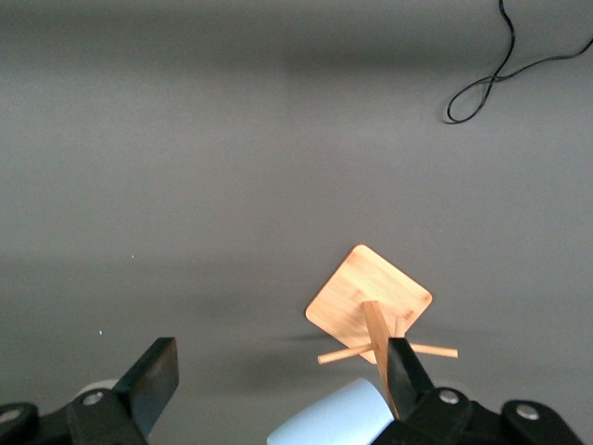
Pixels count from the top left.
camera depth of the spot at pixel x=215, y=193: 23.6 inches
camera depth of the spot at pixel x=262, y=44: 21.9 inches
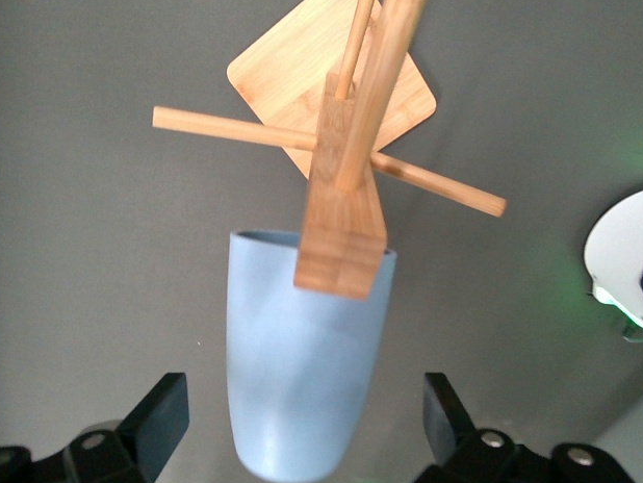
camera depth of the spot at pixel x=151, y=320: 23.0 inches
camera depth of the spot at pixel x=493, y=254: 20.1 inches
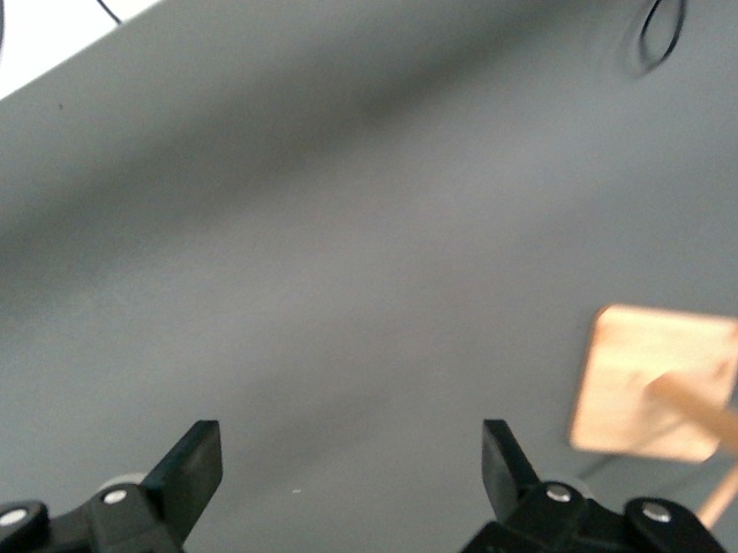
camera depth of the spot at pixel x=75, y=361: 18.7 inches
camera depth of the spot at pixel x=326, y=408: 19.2 inches
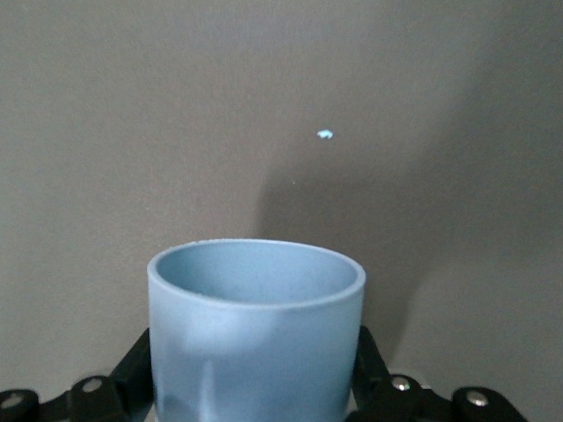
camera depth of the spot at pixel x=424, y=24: 7.0 inches
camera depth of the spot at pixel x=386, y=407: 3.9 inches
